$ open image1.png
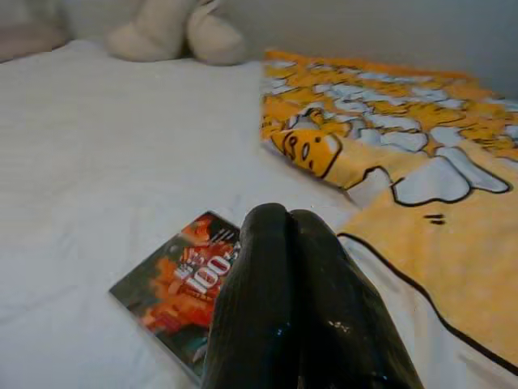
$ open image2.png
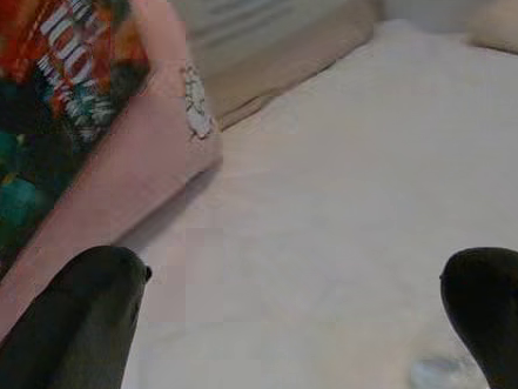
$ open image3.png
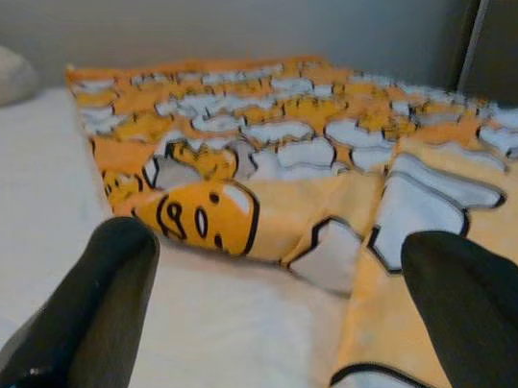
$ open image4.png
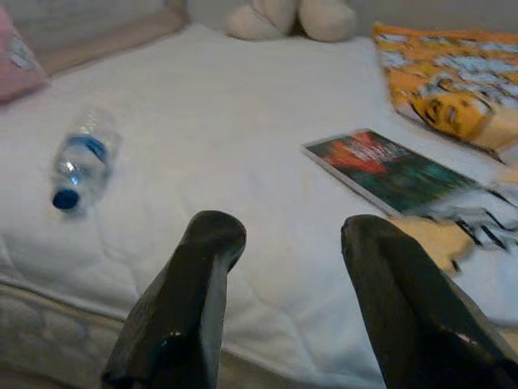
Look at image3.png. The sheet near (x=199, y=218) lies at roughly 35.8 centimetres from the camera.
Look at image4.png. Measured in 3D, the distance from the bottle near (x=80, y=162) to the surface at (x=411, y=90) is 65.8 centimetres.
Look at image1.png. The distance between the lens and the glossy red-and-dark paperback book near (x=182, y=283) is 32.0 centimetres.
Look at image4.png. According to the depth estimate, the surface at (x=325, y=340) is 31.8 centimetres from the camera.
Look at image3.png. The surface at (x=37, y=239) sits 40.4 centimetres from the camera.
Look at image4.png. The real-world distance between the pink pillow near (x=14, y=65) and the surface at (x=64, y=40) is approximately 29.5 centimetres.
